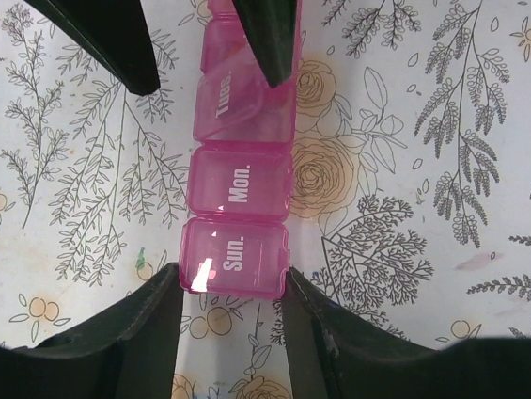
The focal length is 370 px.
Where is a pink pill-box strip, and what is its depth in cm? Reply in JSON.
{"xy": [234, 244], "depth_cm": 13.3}
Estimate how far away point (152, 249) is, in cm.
17.4
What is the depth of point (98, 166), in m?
0.182
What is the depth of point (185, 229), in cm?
13.7
